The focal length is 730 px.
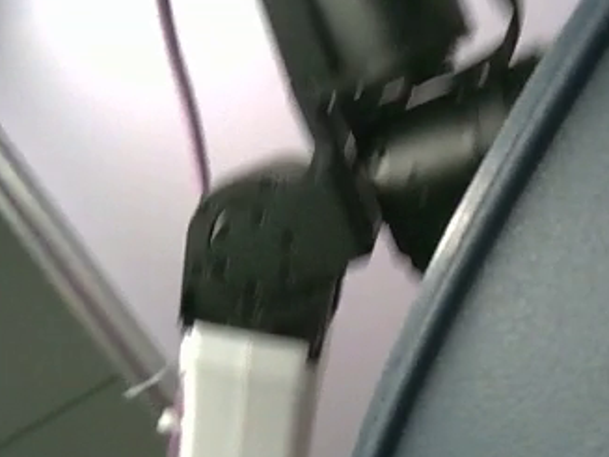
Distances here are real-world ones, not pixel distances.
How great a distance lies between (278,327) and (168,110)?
0.390m

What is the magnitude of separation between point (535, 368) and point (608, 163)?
0.018m

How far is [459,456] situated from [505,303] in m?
0.014

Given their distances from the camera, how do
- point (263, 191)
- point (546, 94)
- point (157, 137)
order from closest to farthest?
point (546, 94) < point (263, 191) < point (157, 137)

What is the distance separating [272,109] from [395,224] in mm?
353

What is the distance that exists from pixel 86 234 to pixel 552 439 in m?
0.660

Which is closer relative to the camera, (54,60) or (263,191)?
(263,191)

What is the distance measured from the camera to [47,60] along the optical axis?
64.8 cm

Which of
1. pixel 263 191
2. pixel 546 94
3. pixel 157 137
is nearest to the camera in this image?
pixel 546 94

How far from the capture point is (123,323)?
67.4 cm

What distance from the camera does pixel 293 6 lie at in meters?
0.277

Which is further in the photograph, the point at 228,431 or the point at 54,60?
the point at 54,60

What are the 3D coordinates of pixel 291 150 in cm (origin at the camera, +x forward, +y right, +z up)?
(62.2, -0.9, 6.3)

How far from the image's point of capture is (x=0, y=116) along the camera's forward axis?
2.199 ft

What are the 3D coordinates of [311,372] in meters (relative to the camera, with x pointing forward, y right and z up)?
(0.290, 0.003, -0.058)

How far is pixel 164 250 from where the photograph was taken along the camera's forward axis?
0.669 m

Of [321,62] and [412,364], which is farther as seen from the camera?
[321,62]

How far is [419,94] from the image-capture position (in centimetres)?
28.0

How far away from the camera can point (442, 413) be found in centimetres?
6.3

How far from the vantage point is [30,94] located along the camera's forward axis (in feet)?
2.163

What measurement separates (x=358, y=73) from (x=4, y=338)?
153.3 cm

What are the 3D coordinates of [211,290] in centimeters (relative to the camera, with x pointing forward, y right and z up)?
(28.6, -3.5, -2.4)

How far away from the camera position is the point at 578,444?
0.181 feet
